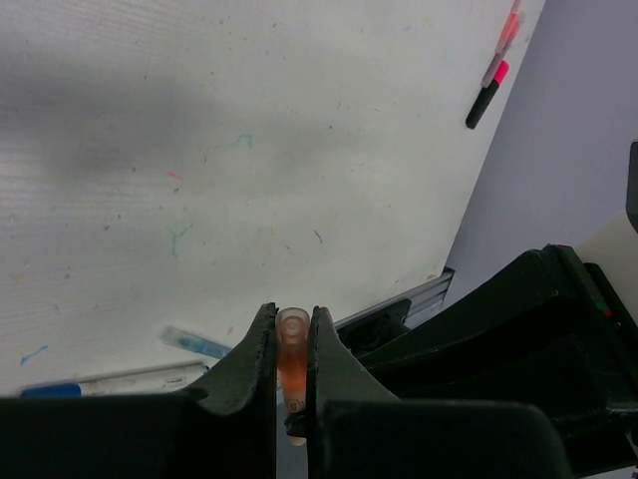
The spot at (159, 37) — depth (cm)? 22
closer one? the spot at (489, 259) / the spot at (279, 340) spot at (279, 340)
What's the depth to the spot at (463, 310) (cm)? 15
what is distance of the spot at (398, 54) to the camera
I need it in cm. 39
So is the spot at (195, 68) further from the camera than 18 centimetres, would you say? Yes.
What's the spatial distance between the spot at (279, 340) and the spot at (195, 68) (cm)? 19
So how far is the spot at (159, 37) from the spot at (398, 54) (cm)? 25
